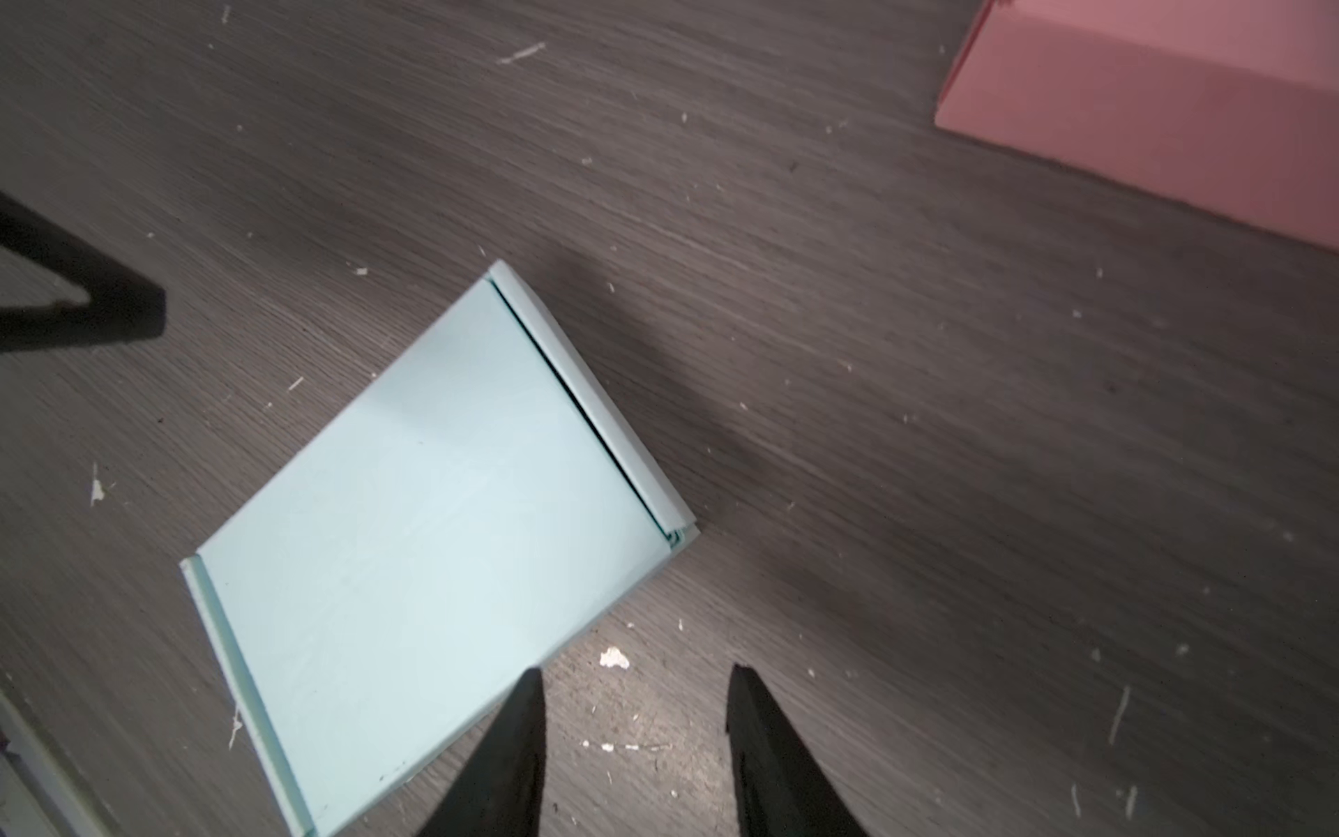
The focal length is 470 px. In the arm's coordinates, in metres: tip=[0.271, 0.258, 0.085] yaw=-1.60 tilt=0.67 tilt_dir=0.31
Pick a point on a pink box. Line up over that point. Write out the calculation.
Pink box: pixel (1183, 97)
Spot straight below the gripper: (700, 611)
Error right in the picture ≈ 0.132 m
Error up in the picture ≈ 0.134 m
Picture right, in the arm's axes = (cos(yaw), sin(yaw)) = (cos(-1.60), sin(-1.60)) = (-0.029, -1.000)
Picture up, in the arm's axes = (-sin(yaw), cos(yaw)) = (1.000, -0.029)
Move = error right × picture right + error up × picture up = 0.132 × (-0.029, -1.000) + 0.134 × (1.000, -0.029) = (0.130, -0.136) m
Target = tip + move = (0.271, 0.258) + (0.130, -0.136) = (0.401, 0.122) m
Length of the move = √(0.130² + (-0.136)²) = 0.188 m
Lined up to begin with (within 0.02 m)? 0.188 ≥ 0.02, so no
